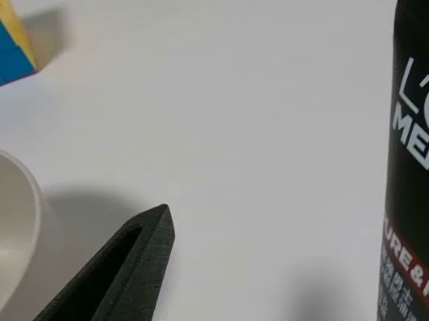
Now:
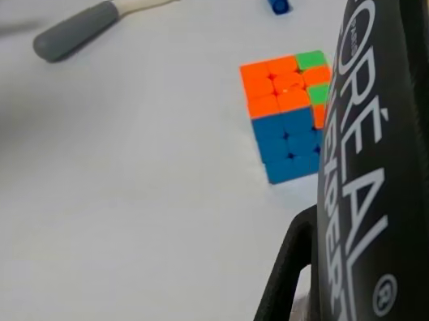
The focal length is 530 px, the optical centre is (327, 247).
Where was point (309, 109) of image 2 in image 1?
out of view
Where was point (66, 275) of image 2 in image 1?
out of view
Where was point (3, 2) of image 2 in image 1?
out of view
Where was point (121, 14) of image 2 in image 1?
out of view
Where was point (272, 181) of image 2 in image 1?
out of view
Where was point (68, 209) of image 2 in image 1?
out of view
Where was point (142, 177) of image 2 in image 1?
out of view
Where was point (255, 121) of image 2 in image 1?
out of view
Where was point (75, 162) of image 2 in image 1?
out of view
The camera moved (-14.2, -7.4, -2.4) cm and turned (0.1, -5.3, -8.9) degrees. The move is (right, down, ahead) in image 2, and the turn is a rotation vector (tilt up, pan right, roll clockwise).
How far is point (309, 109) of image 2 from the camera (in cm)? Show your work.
In image 1: out of view, so can't triangulate
Depth ≈ 31.5 cm
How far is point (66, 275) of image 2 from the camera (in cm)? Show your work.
In image 1: out of view, so can't triangulate
Depth ≈ 31.8 cm
